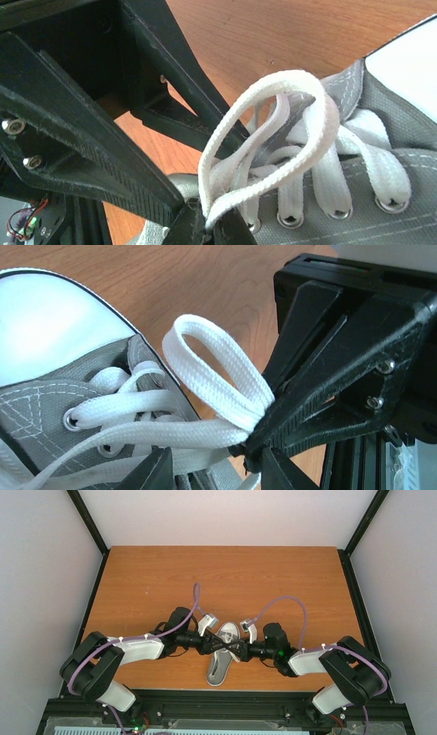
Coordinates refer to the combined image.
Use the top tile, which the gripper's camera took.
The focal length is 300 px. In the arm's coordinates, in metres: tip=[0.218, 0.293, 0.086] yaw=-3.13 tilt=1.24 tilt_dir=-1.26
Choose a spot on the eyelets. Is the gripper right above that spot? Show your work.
Eyelets: pixel (340, 213)
Going straight down, the gripper lands at: (208, 213)
Error right in the picture ≈ 0.028 m
Error up in the picture ≈ 0.004 m
Picture right, in the arm's axes = (cos(yaw), sin(yaw)) = (cos(-3.13), sin(-3.13)) = (-1.000, -0.012)
Picture up, in the arm's axes = (-sin(yaw), cos(yaw)) = (0.012, -1.000)
Move = error right * picture right + error up * picture up = 0.028 * (-1.000, -0.012) + 0.004 * (0.012, -1.000) = (-0.028, -0.004) m
New position = tip + move = (0.218, 0.293) + (-0.028, -0.004) = (0.190, 0.289) m
Distance to move = sqrt((-0.028)^2 + (-0.004)^2) = 0.028 m
Lined up (within 0.02 m)? 0.028 >= 0.02, so no
